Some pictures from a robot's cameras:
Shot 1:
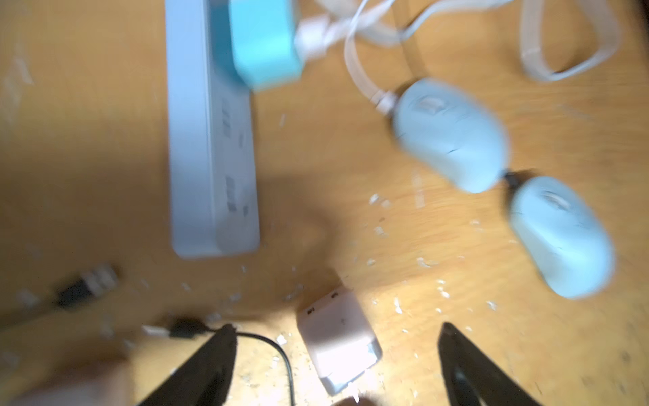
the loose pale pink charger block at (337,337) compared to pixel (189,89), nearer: pixel (189,89)
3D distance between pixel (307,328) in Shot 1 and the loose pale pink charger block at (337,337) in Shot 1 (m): 0.019
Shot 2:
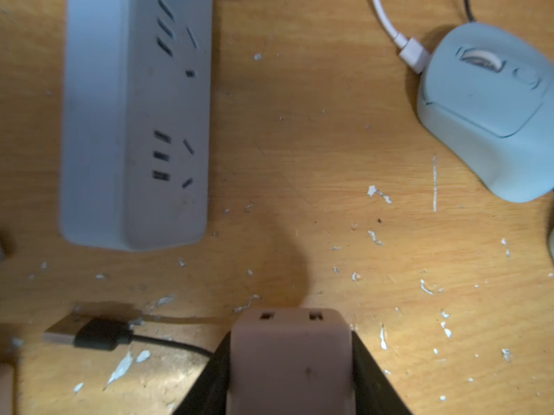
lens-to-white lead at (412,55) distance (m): 0.124
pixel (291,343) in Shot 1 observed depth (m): 0.150
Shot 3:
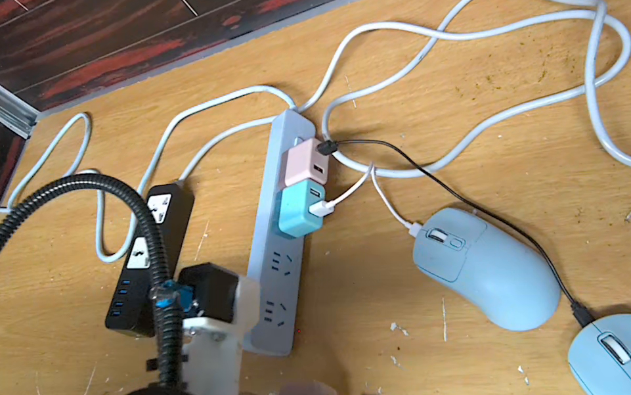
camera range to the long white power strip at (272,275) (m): 0.396
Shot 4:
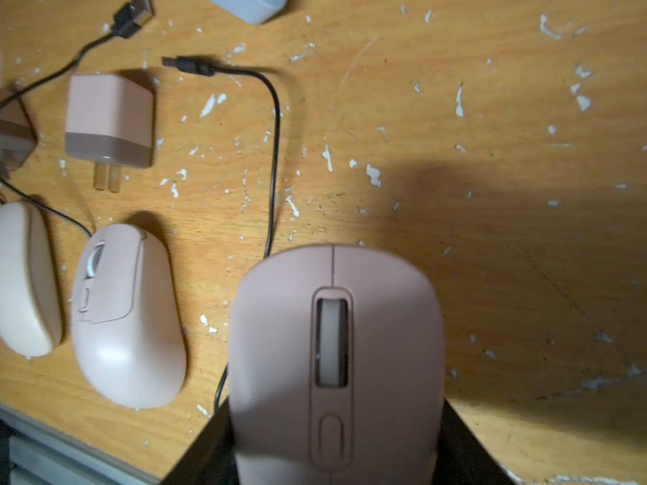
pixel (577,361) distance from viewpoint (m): 0.108
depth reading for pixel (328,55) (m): 0.132
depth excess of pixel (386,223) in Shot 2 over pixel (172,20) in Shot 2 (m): 0.039
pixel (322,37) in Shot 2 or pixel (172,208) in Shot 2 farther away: pixel (322,37) in Shot 2
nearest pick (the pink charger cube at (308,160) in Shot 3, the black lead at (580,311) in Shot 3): black lead
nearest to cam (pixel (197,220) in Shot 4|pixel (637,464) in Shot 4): pixel (637,464) in Shot 4
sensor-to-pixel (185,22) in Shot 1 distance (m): 0.113
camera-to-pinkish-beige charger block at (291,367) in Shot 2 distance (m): 0.071
